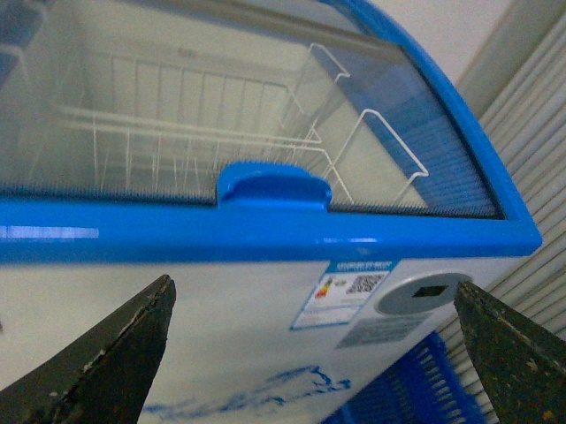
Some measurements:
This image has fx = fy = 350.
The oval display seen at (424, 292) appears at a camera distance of 33.0 cm.
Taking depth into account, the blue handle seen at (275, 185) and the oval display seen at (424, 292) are 19.2 cm apart.
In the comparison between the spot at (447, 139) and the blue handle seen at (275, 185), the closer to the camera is the blue handle seen at (275, 185).
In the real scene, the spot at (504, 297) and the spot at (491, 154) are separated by 63.3 cm, point to point.
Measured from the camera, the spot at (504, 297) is 85.6 cm away.
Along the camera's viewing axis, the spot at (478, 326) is 8.9 cm out.
